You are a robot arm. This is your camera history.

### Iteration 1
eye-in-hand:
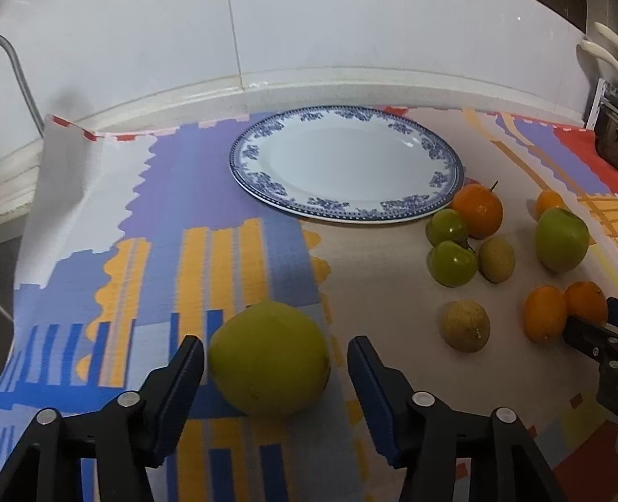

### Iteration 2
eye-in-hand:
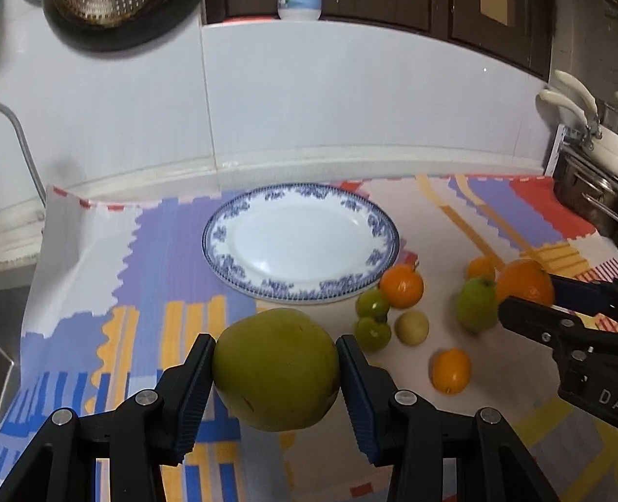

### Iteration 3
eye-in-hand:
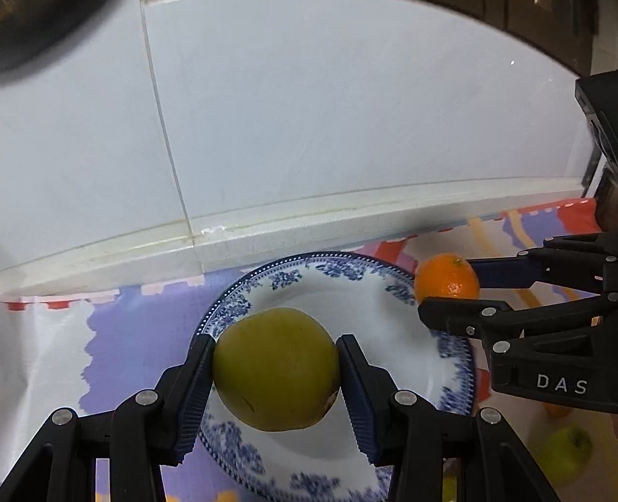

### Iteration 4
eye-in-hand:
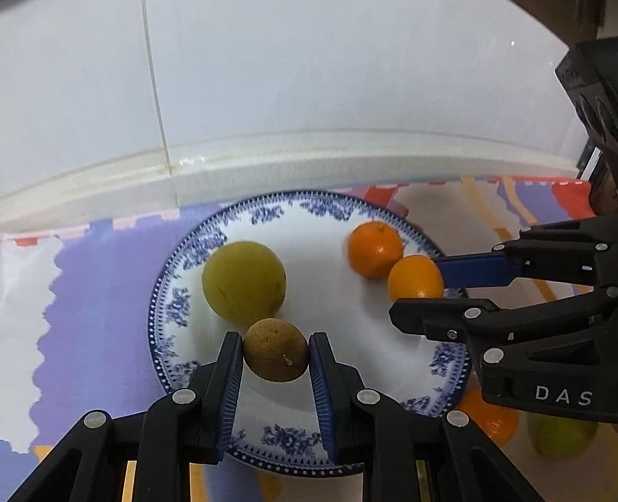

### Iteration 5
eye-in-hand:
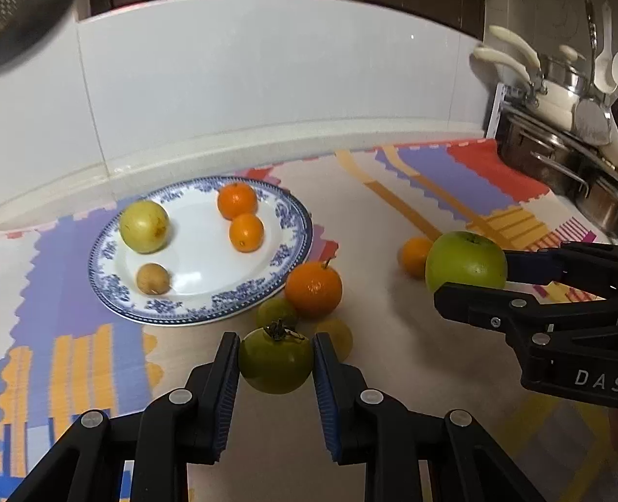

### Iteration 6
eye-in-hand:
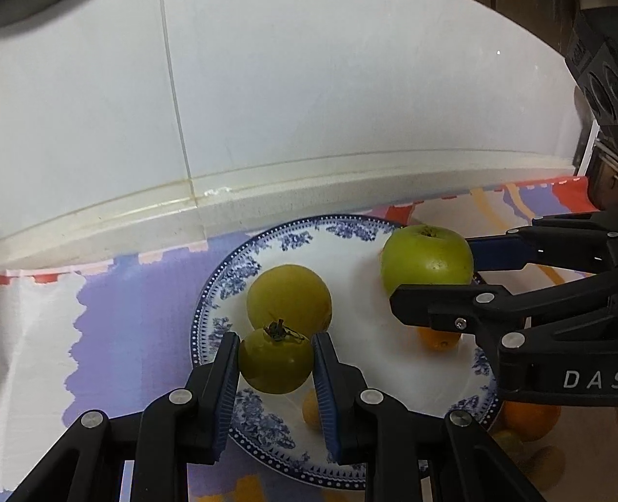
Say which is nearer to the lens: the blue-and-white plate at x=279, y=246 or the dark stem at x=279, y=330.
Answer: The dark stem
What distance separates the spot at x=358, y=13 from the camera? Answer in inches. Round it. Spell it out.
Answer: Seven inches
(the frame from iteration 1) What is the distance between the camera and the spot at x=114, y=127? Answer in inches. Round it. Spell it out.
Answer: Twelve inches
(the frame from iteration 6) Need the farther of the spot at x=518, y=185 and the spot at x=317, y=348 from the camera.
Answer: The spot at x=518, y=185
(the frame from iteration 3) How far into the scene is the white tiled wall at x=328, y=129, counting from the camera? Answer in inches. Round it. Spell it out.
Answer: Nine inches
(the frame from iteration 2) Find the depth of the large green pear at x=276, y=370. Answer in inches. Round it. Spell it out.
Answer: Three inches
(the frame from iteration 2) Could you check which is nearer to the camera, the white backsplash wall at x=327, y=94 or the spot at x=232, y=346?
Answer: The spot at x=232, y=346
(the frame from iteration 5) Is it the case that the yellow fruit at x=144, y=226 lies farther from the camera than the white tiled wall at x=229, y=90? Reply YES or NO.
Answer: NO
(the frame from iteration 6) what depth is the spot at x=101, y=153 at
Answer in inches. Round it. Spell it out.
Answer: Seven inches
